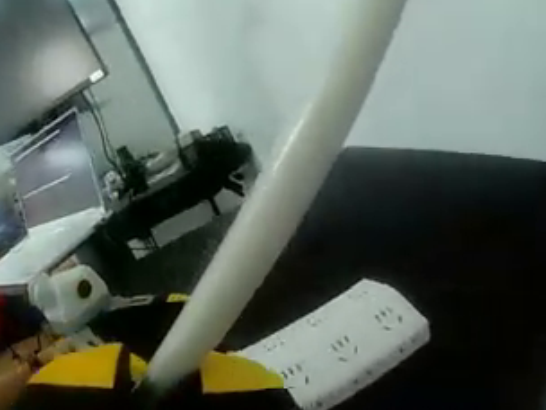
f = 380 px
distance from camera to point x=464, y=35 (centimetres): 55.7
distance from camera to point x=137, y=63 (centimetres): 253.1
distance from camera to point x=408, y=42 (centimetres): 68.5
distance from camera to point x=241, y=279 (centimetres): 9.7
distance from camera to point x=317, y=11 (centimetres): 80.7
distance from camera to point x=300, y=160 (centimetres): 9.2
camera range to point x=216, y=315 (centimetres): 9.5
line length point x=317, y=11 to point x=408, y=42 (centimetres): 24.4
